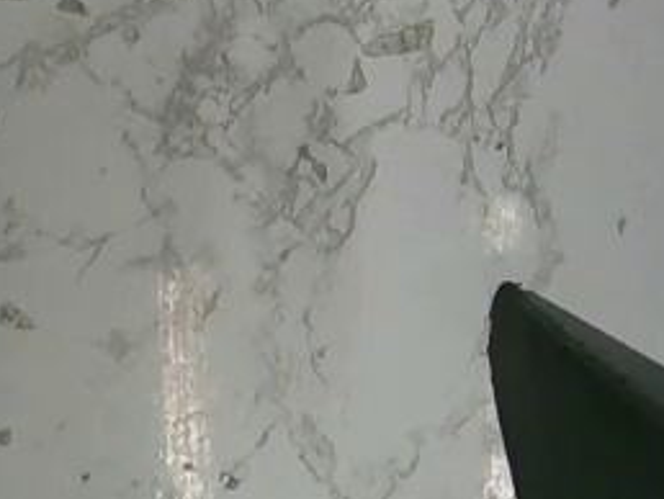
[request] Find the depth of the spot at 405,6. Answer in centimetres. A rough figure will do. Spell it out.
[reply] Thirty-two centimetres
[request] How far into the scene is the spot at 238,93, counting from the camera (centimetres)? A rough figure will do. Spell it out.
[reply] Thirty centimetres
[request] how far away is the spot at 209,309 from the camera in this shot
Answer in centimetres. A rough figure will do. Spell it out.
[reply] Thirty centimetres
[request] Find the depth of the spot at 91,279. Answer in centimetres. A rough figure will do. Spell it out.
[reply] Twenty-eight centimetres
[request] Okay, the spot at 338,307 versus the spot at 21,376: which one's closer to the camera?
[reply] The spot at 21,376
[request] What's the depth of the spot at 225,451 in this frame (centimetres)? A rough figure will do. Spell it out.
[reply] Thirty-one centimetres
